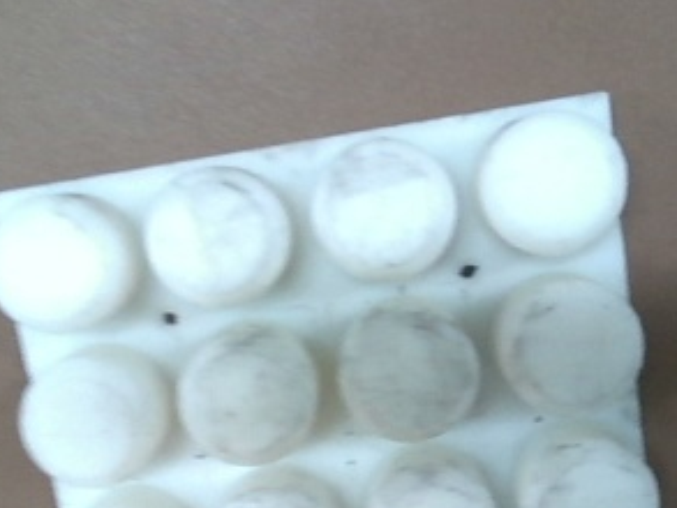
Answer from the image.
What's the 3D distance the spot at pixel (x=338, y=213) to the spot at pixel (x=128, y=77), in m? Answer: ~0.056 metres
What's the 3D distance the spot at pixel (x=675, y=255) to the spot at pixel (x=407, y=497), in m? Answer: ~0.077 metres
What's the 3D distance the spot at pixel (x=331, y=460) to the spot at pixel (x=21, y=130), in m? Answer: ~0.096 metres
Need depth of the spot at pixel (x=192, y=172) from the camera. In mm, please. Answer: Looks like 171 millimetres.
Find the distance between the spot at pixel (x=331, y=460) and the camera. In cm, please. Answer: About 19.2 centimetres.
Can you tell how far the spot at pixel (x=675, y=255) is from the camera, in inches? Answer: 7.6 inches.
